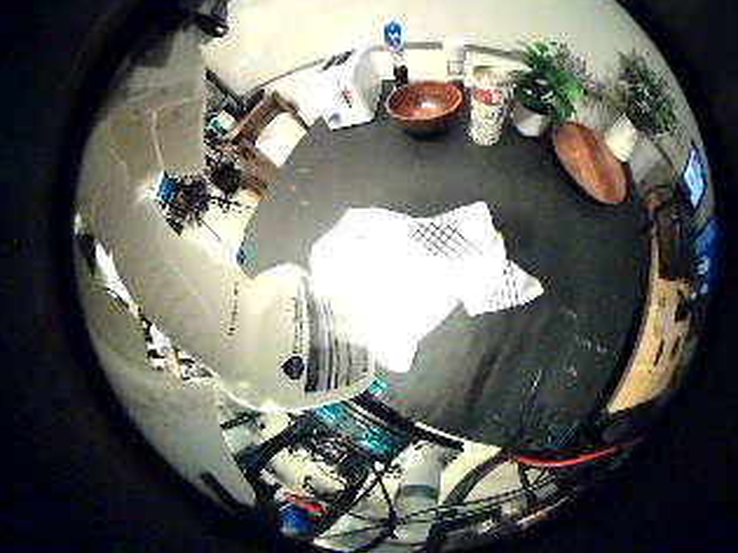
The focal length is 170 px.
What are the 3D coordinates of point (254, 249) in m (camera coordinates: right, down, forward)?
(-0.372, -0.068, 0.518)

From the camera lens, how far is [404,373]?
0.322m

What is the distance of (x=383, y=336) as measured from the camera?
1.068 feet

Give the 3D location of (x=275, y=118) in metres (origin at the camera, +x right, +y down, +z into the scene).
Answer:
(-0.687, -0.988, 0.800)

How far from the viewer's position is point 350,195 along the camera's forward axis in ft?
1.300

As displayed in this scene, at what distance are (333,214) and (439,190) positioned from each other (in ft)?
0.828

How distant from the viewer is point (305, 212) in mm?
445

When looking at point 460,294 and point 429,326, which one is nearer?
point 460,294

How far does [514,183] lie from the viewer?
0.253m

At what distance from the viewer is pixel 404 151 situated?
352mm

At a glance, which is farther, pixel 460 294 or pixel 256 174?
pixel 256 174

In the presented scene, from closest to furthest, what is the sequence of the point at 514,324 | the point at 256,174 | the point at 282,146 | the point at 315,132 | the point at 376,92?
the point at 514,324
the point at 376,92
the point at 315,132
the point at 282,146
the point at 256,174

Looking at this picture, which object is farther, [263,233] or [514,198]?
[263,233]

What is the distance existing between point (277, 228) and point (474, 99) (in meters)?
0.593

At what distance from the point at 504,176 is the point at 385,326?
39.4 centimetres

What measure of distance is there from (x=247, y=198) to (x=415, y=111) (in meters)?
2.460

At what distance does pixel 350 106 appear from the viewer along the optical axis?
13.62 inches

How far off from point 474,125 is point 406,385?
0.560 metres

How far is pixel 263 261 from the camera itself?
491 mm

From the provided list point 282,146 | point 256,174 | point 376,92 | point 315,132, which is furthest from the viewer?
point 256,174

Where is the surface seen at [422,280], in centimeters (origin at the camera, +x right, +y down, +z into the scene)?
(9.3, 0.8, 30.0)

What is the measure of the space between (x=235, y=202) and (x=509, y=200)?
6.931 ft

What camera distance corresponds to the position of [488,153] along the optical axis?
27.3 cm
